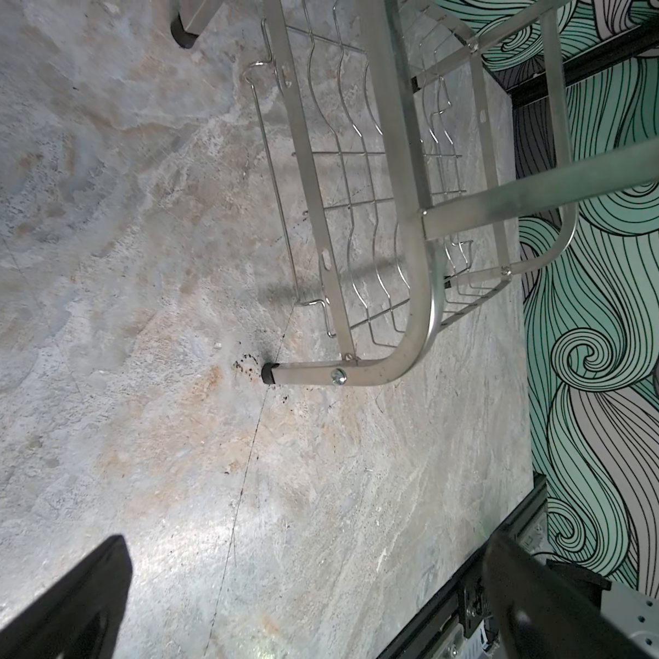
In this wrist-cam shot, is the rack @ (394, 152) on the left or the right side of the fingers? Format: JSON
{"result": "right"}

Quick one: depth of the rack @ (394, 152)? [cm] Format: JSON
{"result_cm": 16}

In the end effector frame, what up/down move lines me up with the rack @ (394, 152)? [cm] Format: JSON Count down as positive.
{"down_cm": -8}

